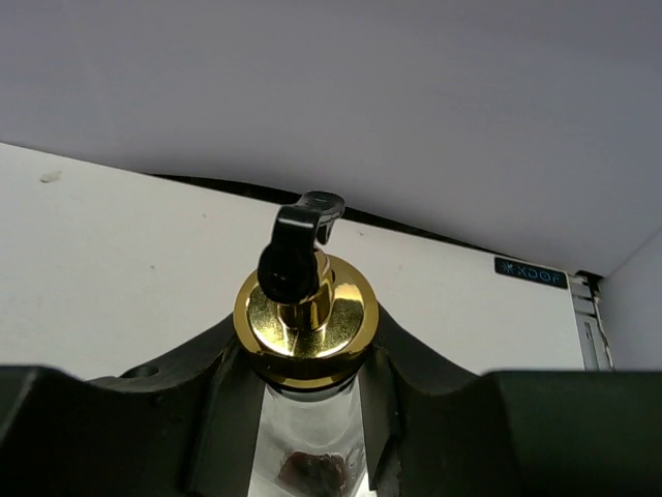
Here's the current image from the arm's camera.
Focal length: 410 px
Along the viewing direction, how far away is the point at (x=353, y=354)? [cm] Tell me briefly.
Looking through the camera, the point at (x=353, y=354) is about 10.3 cm away.
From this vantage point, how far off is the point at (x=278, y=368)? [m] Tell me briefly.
From where the picture was taken, the point at (x=278, y=368) is about 0.102 m away.
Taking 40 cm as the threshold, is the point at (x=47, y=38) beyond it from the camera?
Yes.
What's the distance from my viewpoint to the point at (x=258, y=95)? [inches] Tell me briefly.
Seen from the camera, the point at (x=258, y=95) lies at a depth of 21.8 in.
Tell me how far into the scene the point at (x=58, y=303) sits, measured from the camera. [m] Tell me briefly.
The point at (x=58, y=303) appears at a camera distance of 0.510 m.
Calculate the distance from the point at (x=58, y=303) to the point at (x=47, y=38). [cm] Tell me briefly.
The distance from the point at (x=58, y=303) to the point at (x=47, y=38) is 36.2 cm.
